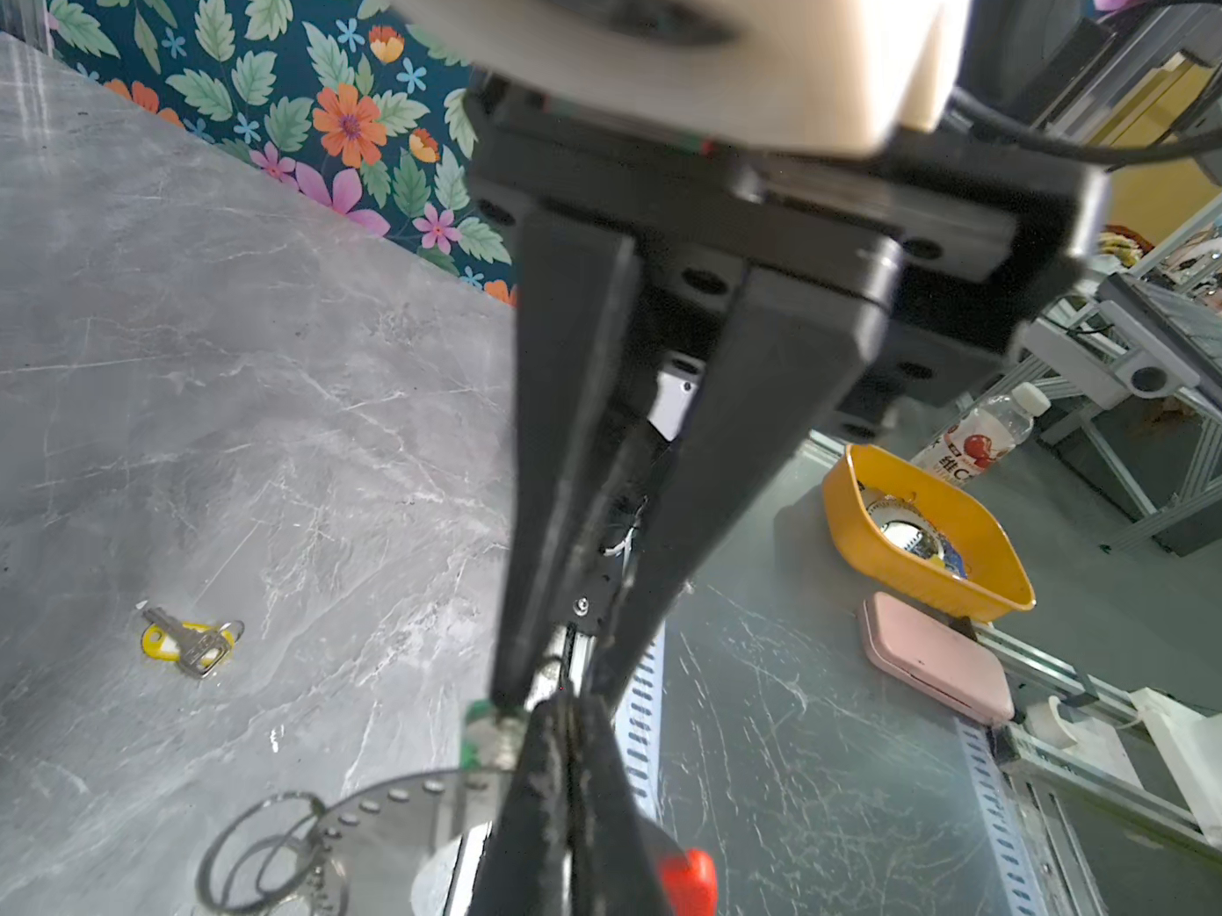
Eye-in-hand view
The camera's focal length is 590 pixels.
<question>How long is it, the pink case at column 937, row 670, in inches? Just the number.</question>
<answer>7</answer>
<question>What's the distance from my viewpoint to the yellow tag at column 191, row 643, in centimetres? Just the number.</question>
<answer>35</answer>
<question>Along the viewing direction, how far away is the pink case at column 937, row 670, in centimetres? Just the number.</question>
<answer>59</answer>
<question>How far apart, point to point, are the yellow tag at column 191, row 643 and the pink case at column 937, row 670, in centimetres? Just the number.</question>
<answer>65</answer>
